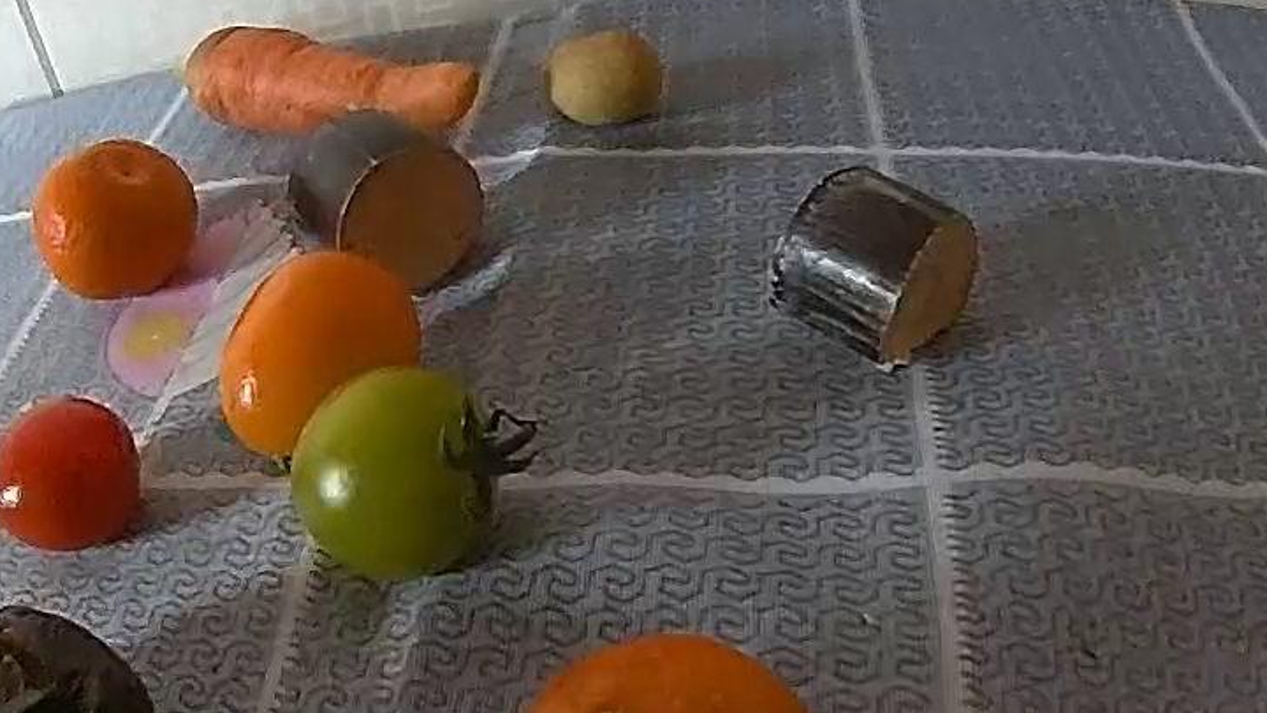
For the green tomato near (398,455), the width is 33 millimetres.
A string stretched from the red tomato near (65,463) to the carrot near (270,81) would measure 138 millimetres.
The nearer to the camera, of the carrot and the green tomato near (398,455), is the green tomato.
distance from the small yellowish fruit near (602,74) to the green tomato near (398,455) is roughly 136 millimetres
From the viewpoint of this photo, the red tomato near (65,463) is 176 millimetres away.
